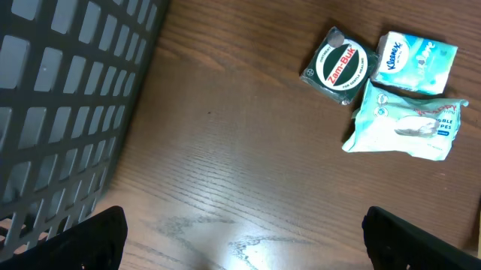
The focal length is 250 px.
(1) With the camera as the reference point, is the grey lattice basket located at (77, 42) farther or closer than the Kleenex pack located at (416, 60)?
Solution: closer
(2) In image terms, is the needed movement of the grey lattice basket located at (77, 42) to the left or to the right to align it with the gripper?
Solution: right
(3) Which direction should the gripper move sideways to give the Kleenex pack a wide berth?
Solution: left
